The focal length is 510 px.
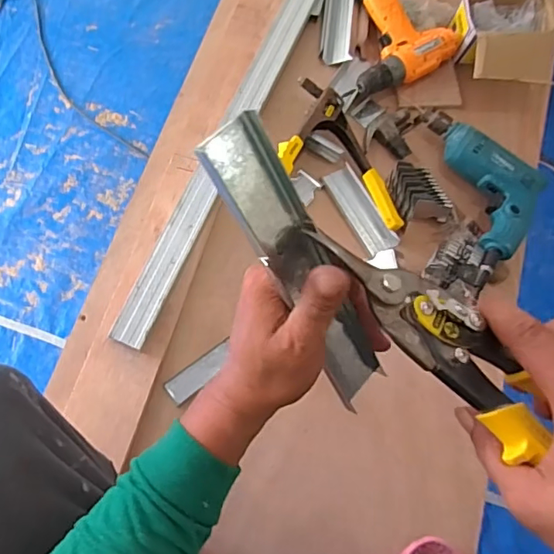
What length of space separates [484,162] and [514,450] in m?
0.597

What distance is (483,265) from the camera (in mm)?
745

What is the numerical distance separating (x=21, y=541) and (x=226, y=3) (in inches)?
34.93

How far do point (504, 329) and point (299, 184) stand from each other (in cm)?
56.0

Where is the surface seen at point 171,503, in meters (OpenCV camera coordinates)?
(-0.066, 0.139, 0.319)

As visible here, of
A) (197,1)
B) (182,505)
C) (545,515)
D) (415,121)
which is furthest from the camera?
(197,1)

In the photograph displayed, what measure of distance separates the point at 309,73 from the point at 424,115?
20.7cm

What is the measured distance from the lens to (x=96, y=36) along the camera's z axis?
1696 millimetres

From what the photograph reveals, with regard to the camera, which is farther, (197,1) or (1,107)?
(197,1)

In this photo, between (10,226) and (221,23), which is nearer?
(221,23)

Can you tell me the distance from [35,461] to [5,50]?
1.745 meters

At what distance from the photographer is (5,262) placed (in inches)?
57.06

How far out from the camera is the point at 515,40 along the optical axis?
838 mm

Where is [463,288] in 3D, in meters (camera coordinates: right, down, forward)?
(0.255, 0.014, 0.747)

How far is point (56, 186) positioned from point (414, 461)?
4.241ft

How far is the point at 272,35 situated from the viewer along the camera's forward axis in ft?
2.820

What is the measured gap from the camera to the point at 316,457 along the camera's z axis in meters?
0.726

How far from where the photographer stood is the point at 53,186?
4.998ft

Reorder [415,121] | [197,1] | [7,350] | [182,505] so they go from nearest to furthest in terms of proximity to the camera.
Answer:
[182,505], [415,121], [7,350], [197,1]

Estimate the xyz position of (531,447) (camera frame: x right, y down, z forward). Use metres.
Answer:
(0.132, 0.088, 0.291)

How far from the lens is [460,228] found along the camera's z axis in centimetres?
77.5

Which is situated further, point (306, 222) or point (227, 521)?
point (227, 521)

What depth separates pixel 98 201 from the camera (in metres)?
1.535
